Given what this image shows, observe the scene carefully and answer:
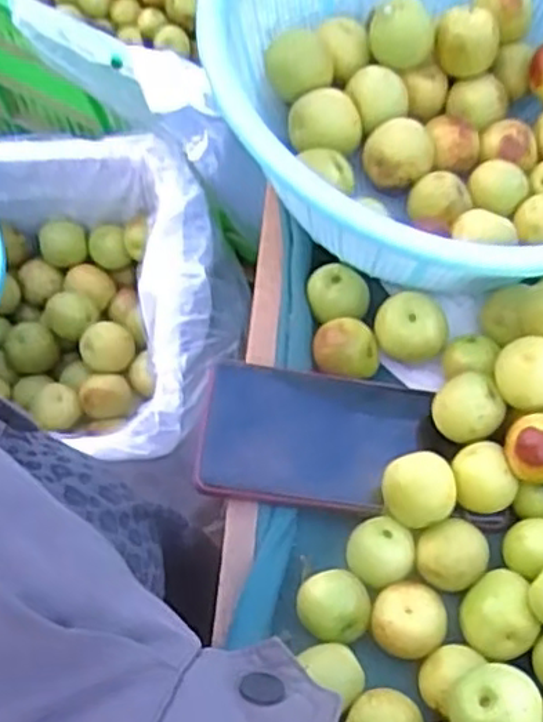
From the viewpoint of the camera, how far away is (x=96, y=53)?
2.292 feet

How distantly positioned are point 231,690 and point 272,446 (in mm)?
221

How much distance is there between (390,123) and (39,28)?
35.9cm

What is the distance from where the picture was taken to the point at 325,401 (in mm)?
447

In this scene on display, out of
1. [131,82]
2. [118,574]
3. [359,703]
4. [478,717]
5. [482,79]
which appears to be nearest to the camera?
[118,574]

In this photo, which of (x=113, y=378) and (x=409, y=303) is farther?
(x=113, y=378)

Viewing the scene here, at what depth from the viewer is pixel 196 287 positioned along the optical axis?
0.648 metres

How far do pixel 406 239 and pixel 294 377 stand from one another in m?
0.106

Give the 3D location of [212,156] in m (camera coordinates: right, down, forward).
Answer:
(-0.045, -0.161, 0.688)

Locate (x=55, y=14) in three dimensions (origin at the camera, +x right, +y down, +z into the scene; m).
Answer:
(-0.170, -0.276, 0.727)

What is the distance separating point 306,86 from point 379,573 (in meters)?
0.287

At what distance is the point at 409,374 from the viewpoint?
460 millimetres

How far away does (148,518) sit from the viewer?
355 millimetres

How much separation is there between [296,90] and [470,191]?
11.7 centimetres

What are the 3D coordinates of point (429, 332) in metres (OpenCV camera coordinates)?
(0.086, -0.015, 0.434)

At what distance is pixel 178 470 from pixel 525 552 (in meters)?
0.292

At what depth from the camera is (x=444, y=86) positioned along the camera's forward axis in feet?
1.686

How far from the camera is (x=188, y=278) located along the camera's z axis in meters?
0.651

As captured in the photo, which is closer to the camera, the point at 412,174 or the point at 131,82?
the point at 412,174

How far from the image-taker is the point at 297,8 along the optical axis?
53.7 cm

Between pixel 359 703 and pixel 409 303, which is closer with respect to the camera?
pixel 359 703

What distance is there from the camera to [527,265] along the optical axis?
39.4cm

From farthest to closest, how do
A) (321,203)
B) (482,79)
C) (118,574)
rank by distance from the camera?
(482,79) → (321,203) → (118,574)
